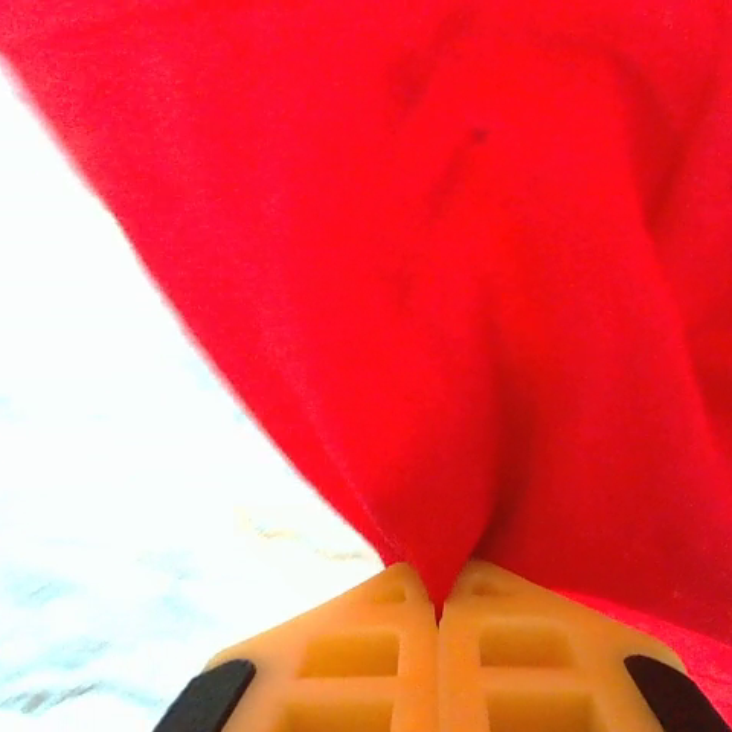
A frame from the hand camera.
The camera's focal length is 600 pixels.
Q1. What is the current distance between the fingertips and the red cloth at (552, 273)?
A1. 5.2 cm

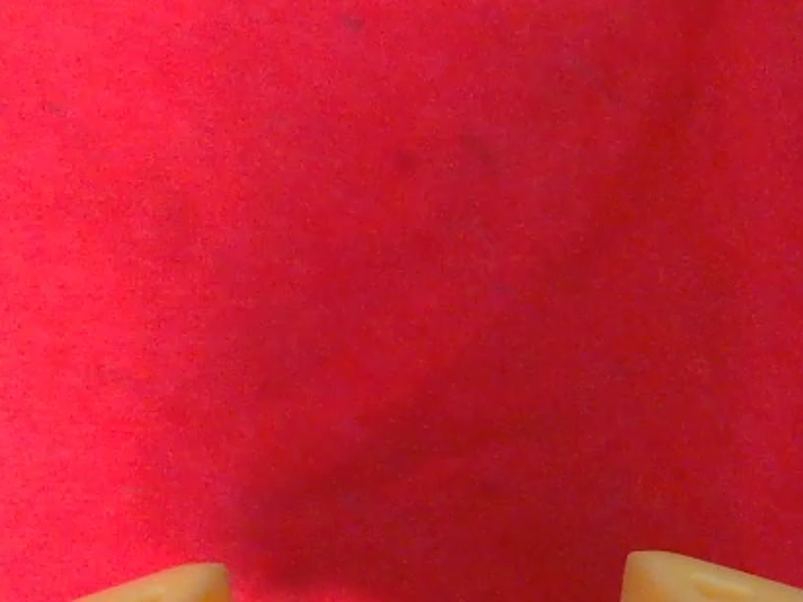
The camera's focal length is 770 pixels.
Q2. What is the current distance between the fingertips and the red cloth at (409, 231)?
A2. 5.0 cm

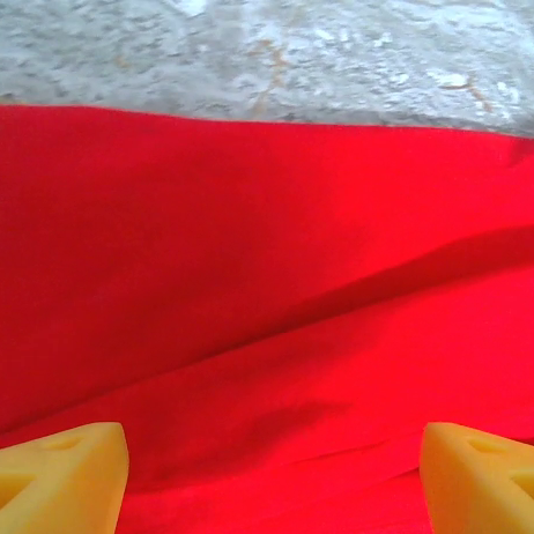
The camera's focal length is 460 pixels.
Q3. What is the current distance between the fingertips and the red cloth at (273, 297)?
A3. 4.3 cm

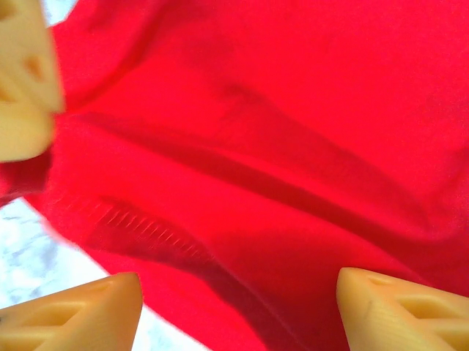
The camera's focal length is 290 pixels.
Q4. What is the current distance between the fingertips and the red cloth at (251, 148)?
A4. 9.7 cm

